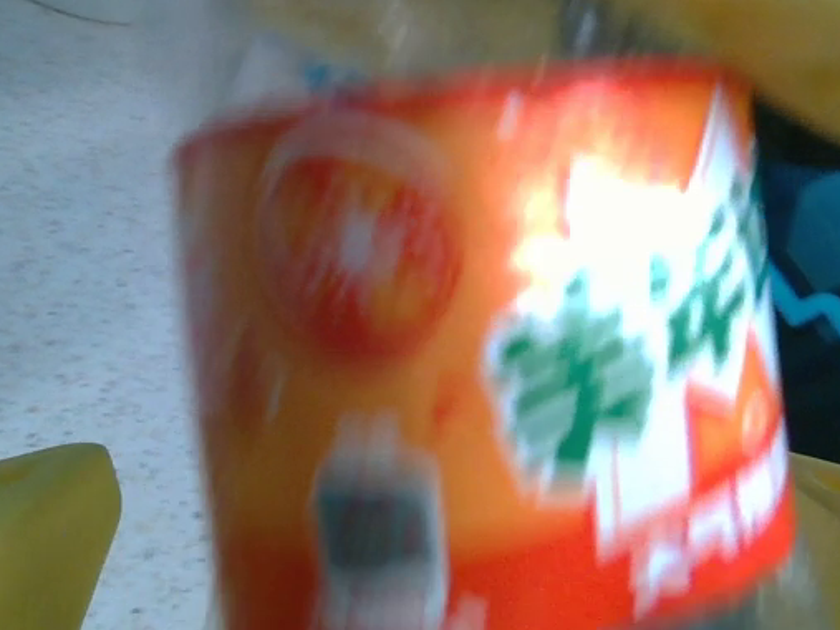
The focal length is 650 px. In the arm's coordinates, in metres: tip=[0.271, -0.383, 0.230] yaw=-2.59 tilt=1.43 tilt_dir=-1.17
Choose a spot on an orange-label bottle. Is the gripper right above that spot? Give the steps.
Orange-label bottle: pixel (482, 340)
Where the gripper would land: (419, 481)
Gap right in the image ~ -0.033 m (measured parallel to the ground, though from here the point appears right of the landing spot)
Gap up in the image ~ -0.021 m (measured parallel to the ground, though from here the point appears above the landing spot)
Image right, in the arm's axes = (cos(yaw), sin(yaw)) = (cos(-2.59), sin(-2.59)) = (-0.852, -0.524)
Image up, in the arm's axes = (-sin(yaw), cos(yaw)) = (0.524, -0.852)
Move = gap right * image right + gap up * image up = -0.033 * (-0.852, -0.524) + (-0.021) * (0.524, -0.852) = (0.017, 0.035) m
Goal = tip + move = (0.271, -0.383) + (0.017, 0.035) = (0.288, -0.348) m
Distance to move = sqrt(0.017**2 + 0.035**2) = 0.039 m
Lined up (within 0.02 m)? 0.039 >= 0.02, so no
